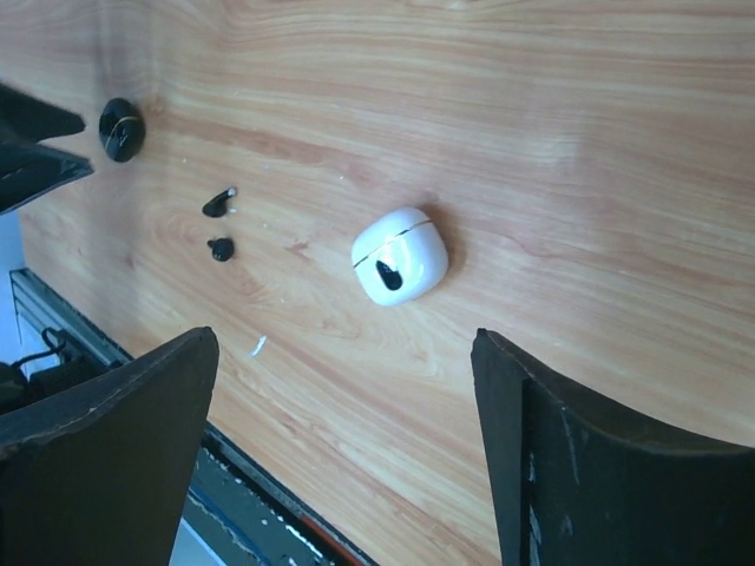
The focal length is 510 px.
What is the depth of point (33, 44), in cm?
56.3
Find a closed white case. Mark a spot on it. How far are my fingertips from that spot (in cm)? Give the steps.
Where the fingertips would meet: pixel (338, 341), depth ≈ 14.9 cm
Closed white case: pixel (400, 256), depth ≈ 25.2 cm
Forward = object depth - fingertip depth = 25.2 - 14.9 = 10.3 cm
Right of the fingertips ≈ 2.7 cm
Down from the fingertips ≈ -3.0 cm
Distance = sqrt(forward^2 + right^2 + down^2) = sqrt(10.3^2 + 2.7^2 + (-3.0)^2) = 11.1 cm
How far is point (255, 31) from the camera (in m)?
0.322
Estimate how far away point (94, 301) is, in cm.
60.4
